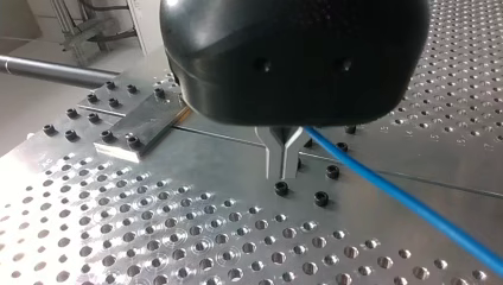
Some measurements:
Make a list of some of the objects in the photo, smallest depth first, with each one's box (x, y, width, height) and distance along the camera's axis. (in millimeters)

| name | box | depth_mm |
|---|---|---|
| black bolt | [314, 191, 15, 16] | 255 |
| black bolt | [275, 182, 14, 14] | 261 |
| black bolt | [326, 165, 13, 14] | 271 |
| black bolt | [345, 126, 11, 8] | 311 |
| black bolt | [127, 135, 14, 15] | 318 |
| black bolt | [101, 131, 14, 13] | 320 |
| black bolt | [65, 129, 12, 12] | 335 |
| black bolt | [43, 125, 13, 12] | 347 |
| rectangular metal plate | [95, 91, 94, 72] | 349 |
| black bolt | [88, 113, 12, 11] | 356 |
| black bolt | [87, 94, 11, 9] | 387 |
| dark metal tube | [0, 55, 119, 34] | 509 |

